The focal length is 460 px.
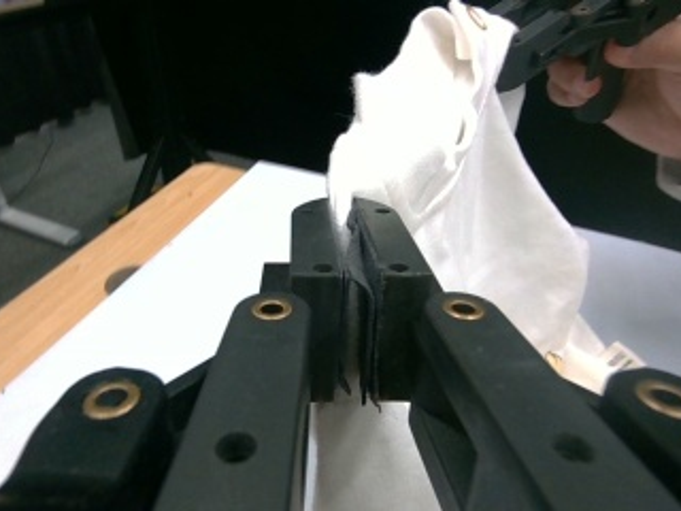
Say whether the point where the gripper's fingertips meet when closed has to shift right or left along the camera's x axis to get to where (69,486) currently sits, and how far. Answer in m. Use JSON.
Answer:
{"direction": "left", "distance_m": 0.029}

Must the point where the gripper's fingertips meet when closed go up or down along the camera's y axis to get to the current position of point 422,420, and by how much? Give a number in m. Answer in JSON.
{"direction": "down", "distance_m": 0.023}

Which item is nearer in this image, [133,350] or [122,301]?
[133,350]

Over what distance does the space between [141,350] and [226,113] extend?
111.3 centimetres

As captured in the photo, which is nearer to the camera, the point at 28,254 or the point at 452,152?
the point at 452,152

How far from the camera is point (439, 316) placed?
0.075 metres

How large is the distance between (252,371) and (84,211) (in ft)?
5.844

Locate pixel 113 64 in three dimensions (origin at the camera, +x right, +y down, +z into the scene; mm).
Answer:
(-679, -572, 1323)

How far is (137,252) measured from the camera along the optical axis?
0.475 m

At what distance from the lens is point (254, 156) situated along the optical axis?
1.391 metres

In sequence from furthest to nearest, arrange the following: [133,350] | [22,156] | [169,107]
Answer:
[22,156]
[169,107]
[133,350]

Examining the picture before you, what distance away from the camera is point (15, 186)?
1706 millimetres

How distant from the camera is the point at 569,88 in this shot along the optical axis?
0.280 metres

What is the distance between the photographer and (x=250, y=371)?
0.062 metres

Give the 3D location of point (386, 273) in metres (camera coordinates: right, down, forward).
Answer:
(0.008, 0.003, 0.082)

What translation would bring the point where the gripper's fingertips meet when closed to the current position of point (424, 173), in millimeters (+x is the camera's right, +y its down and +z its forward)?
(24, -32, 32)

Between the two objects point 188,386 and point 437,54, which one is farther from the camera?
point 437,54

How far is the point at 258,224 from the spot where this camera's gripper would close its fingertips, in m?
0.394

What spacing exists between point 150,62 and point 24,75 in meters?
1.126

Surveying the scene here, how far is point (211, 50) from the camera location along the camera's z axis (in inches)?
48.94

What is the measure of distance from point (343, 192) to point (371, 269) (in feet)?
0.137

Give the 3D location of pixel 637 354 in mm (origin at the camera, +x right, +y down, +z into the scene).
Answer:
(232, 78, 379)

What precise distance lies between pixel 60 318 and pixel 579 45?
16.99 inches

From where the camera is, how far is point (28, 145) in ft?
6.503

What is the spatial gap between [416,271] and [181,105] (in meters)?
1.468

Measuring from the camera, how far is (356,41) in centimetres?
107.0

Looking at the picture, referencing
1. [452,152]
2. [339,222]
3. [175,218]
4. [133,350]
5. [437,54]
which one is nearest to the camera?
[339,222]
